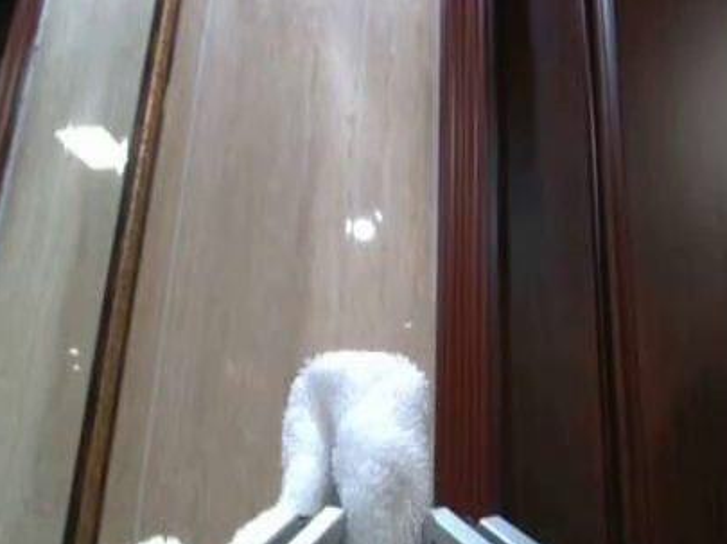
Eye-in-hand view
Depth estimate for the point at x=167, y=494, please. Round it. about 0.72 metres
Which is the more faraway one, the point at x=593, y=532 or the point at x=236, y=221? the point at x=236, y=221
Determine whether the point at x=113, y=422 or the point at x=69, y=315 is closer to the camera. the point at x=113, y=422
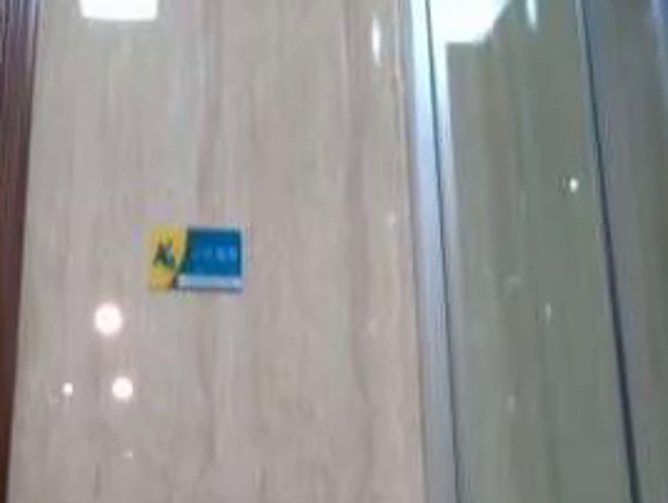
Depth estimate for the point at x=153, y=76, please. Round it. about 1.03 metres
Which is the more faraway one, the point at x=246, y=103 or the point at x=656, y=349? the point at x=246, y=103
